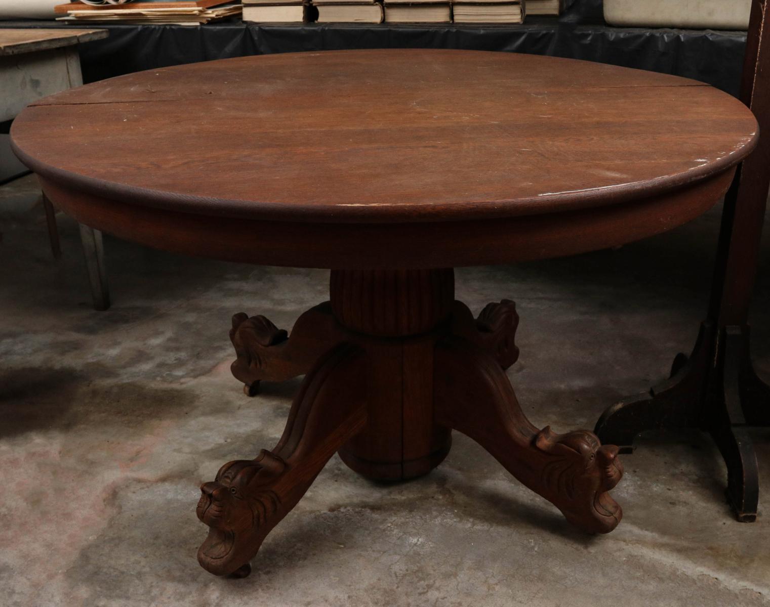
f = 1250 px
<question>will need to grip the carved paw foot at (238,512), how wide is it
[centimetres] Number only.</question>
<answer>13</answer>
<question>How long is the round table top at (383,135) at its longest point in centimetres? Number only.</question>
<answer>116</answer>
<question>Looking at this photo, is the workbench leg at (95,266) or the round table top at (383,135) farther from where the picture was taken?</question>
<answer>workbench leg</answer>
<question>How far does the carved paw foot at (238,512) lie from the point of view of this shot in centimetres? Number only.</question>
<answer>211</answer>
